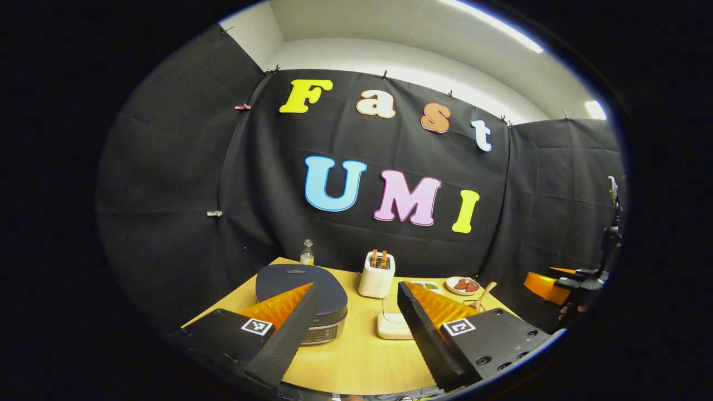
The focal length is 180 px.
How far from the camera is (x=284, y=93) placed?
0.875m

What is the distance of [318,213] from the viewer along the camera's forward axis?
0.927 metres

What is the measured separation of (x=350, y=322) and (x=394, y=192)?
722 millimetres

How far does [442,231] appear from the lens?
916 mm

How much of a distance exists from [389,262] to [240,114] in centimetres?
129.7

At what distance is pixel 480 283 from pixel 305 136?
1407 millimetres

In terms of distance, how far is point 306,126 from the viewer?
0.899 metres

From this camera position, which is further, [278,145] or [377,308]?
[278,145]

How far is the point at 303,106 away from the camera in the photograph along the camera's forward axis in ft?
2.911

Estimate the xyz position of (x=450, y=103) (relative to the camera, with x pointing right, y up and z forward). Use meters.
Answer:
(0.614, 0.746, 0.874)

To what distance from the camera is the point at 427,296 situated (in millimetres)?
108

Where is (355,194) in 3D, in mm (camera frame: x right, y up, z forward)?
(-9, 55, 927)

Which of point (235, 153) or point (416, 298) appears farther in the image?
point (235, 153)

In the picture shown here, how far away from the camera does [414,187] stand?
0.920 m

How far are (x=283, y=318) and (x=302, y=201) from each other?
0.883 meters

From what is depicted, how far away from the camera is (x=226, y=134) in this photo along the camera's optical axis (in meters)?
0.767

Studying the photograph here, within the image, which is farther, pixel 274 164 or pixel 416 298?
pixel 274 164

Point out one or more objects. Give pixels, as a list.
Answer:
- wooden table (356, 362)
- rice cooker (329, 293)
- wooden spoon (484, 294)
